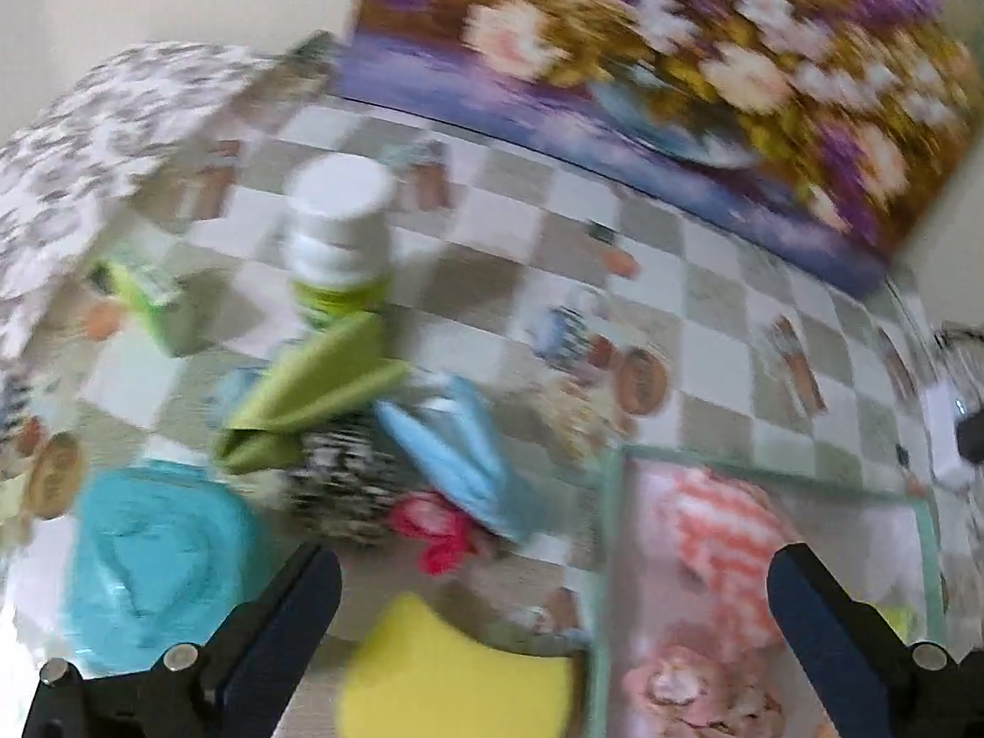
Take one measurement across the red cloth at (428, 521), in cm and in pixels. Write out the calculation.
Actual span ≈ 3.8 cm
Edge pixels: (408, 494), (461, 564)
Span in the image = sqrt((461 - 408)^2 + (564 - 494)^2) = 88 px
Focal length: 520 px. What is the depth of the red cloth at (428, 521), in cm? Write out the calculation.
Depth = focal length * actual span / span in the image = 520 * 3.8 / 88 = 22.5 cm
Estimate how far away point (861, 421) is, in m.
0.396
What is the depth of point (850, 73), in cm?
33.2
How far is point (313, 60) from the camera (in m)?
0.401
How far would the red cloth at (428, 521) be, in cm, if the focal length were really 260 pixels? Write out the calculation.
Depth = focal length * actual span / span in the image = 260 * 3.8 / 88 = 11.2 cm
